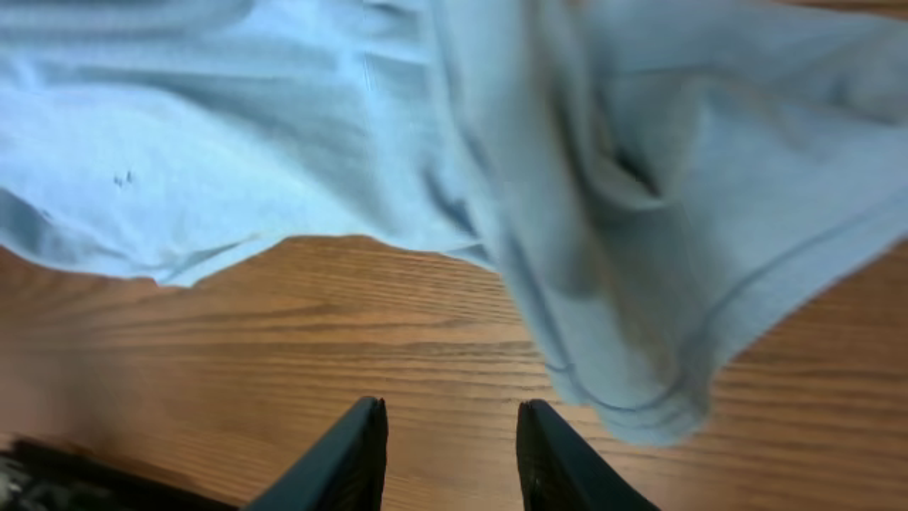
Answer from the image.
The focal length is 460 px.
Say whether the arm needs to shift left or right to align with the blue cloth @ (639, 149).
(A) left (B) right
B
If the gripper moves 5.6 centimetres in the direction it points, is it still short of the blue cloth, or not?
(A) Yes (B) No
A
Homework: in the wrist camera image, how far above or below the gripper axis is the blue cloth?
(A) down: 3.7 centimetres (B) up: 3.7 centimetres
B
